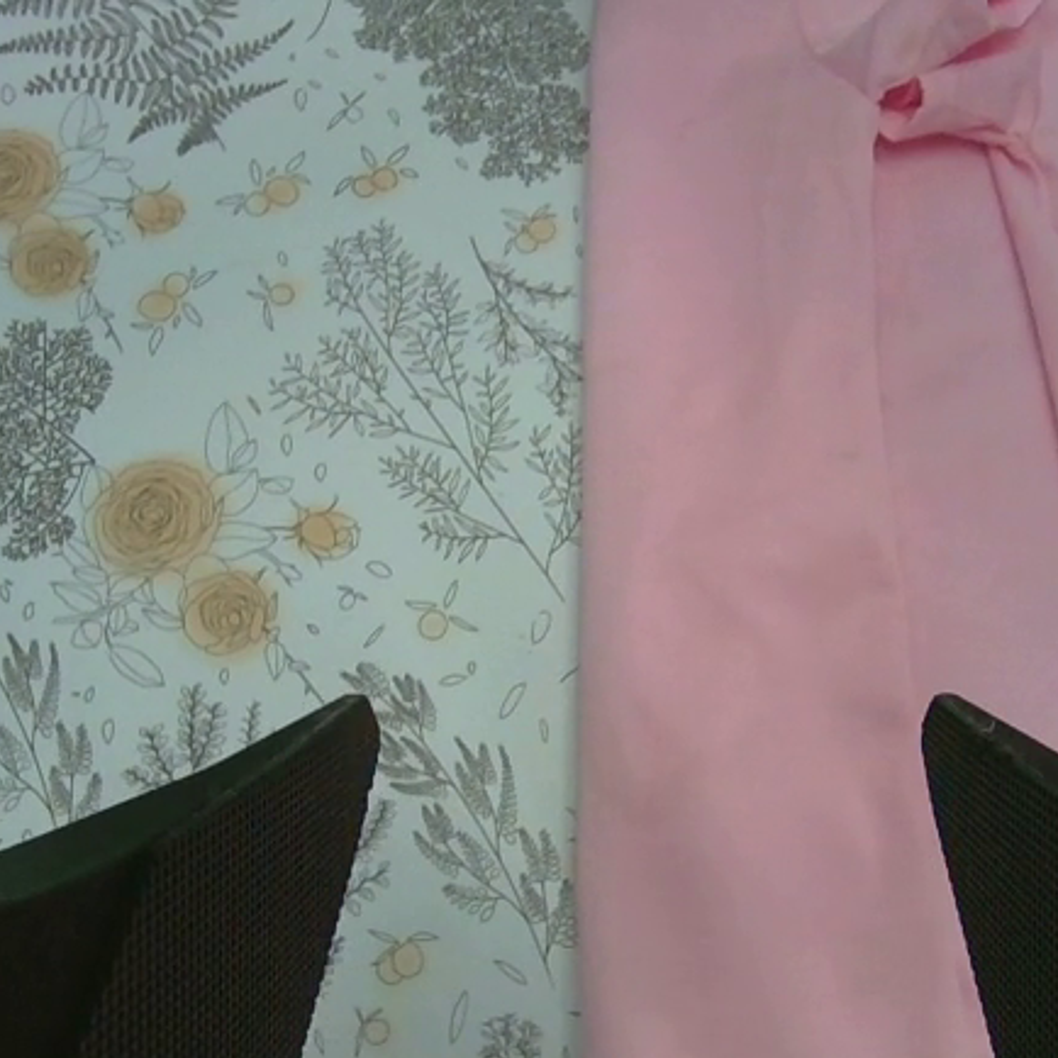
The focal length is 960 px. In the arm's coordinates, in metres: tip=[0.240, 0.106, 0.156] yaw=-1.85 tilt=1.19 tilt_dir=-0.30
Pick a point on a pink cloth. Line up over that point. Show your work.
Pink cloth: at (951, 415)
Where the gripper would land: (624, 810)
Error right in the image ≈ 0.109 m
Error up in the image ≈ 0.134 m
Image right, in the arm's axes = (cos(yaw), sin(yaw)) = (cos(-1.85), sin(-1.85)) = (-0.276, -0.961)
Image up, in the arm's axes = (-sin(yaw), cos(yaw)) = (0.961, -0.276)
Move = error right × image right + error up × image up = 0.109 × (-0.276, -0.961) + 0.134 × (0.961, -0.276) = (0.099, -0.142) m
Goal = tip + move = (0.240, 0.106) + (0.099, -0.142) = (0.339, -0.036) m
Length of the move = √(0.099² + (-0.142)²) = 0.173 m
Lined up before the move (within 0.02 m)? 0.173 ≥ 0.02, so no
